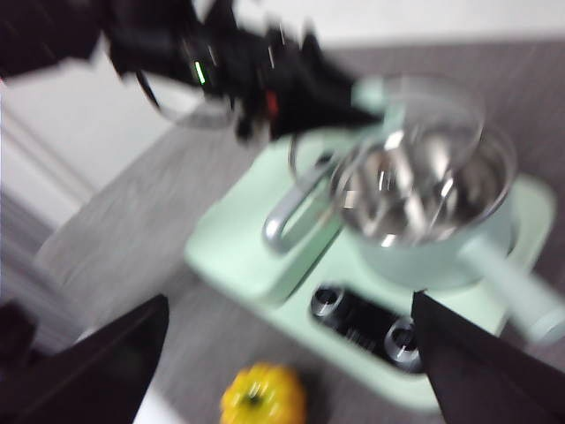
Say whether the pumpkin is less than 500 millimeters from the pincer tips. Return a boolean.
true
